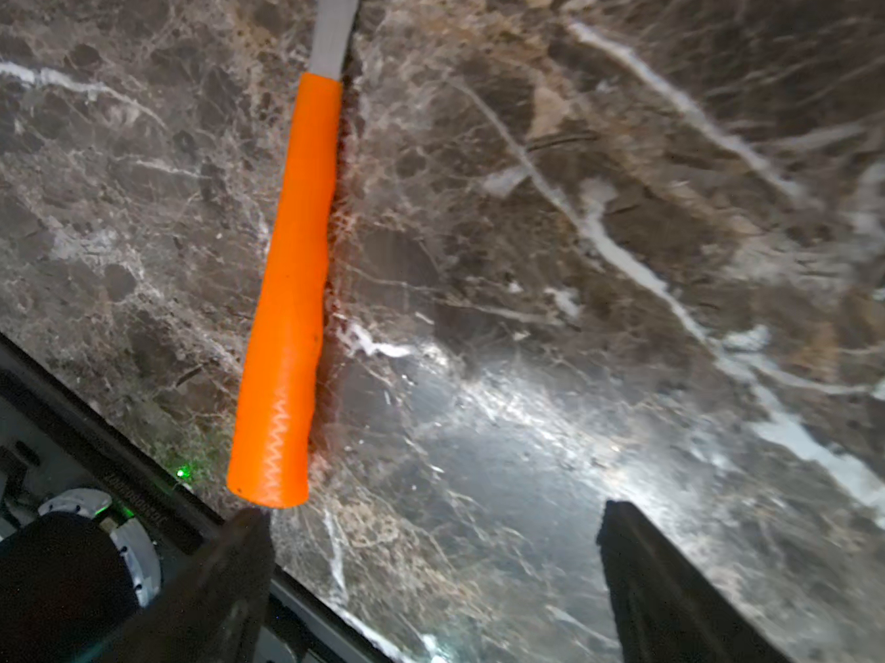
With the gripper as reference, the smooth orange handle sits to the left.
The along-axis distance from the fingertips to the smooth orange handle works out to 6.4 cm.
